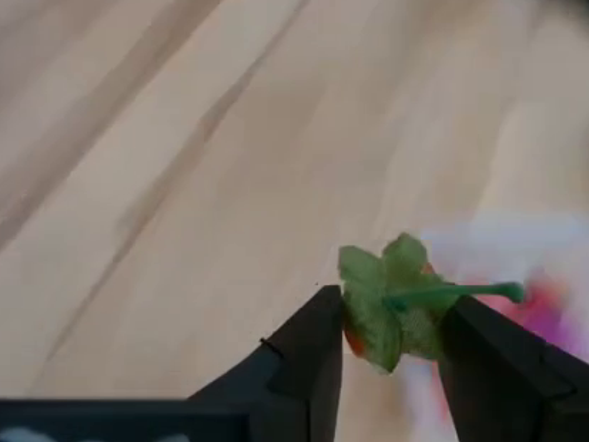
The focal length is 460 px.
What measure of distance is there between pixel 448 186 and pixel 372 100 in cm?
8.6

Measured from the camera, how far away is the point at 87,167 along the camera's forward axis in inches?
10.23

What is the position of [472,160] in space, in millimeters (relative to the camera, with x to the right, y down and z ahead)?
(143, -49, 356)

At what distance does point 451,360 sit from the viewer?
8.7 centimetres

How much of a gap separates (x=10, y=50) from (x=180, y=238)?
0.139 m

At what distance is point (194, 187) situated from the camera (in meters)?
0.274

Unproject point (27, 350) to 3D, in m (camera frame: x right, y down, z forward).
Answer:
(-0.121, 0.059, 0.222)

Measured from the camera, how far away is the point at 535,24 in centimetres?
45.5

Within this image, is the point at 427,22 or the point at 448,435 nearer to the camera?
the point at 448,435

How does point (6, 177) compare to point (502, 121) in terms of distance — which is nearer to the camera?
point (6, 177)

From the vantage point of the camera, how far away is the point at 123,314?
23.9 cm

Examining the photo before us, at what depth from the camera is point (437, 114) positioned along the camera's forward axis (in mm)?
361

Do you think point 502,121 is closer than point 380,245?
No

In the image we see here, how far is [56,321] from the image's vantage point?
0.229 metres

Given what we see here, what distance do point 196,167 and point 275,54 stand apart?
0.356 ft

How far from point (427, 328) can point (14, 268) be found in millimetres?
211

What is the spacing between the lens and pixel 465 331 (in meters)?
0.079

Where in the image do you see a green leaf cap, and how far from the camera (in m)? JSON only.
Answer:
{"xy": [387, 308], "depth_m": 0.096}
